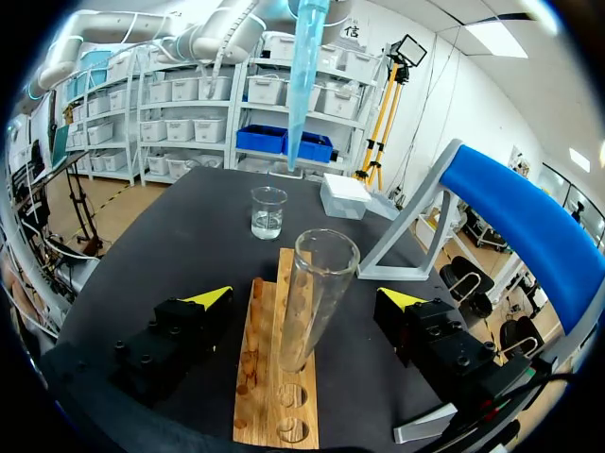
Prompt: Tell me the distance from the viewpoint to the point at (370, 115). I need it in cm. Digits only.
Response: 148.2

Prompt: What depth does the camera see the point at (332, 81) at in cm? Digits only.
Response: 161.0

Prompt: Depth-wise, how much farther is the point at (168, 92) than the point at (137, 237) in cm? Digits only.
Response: 104.1

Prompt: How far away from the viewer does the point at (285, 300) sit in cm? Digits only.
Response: 17.7

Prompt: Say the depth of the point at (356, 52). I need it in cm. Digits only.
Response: 118.9

